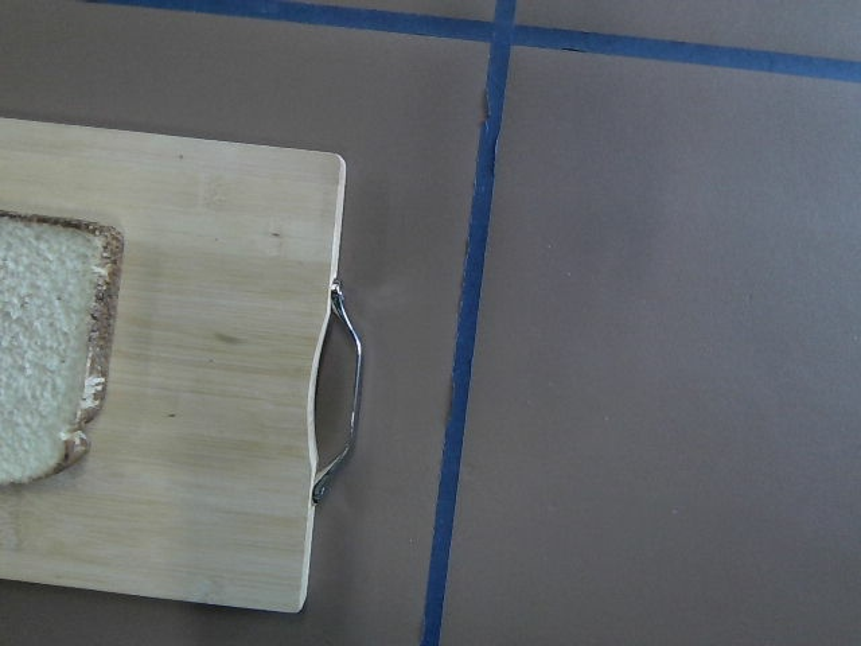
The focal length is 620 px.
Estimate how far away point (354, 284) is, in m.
0.331
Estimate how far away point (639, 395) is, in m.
0.333
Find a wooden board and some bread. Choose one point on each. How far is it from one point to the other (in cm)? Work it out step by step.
Wooden board: at (217, 269), depth: about 31.9 cm
Bread: at (41, 343), depth: about 31.9 cm
Offset across the image: about 9.8 cm
Depth offset = 31.9 - 31.9 = 0.0 cm
Distance = sqrt(offset across the image^2 + depth offset^2) = sqrt(9.8^2 + 0.0^2) = 9.8 cm
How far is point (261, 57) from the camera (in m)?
0.325
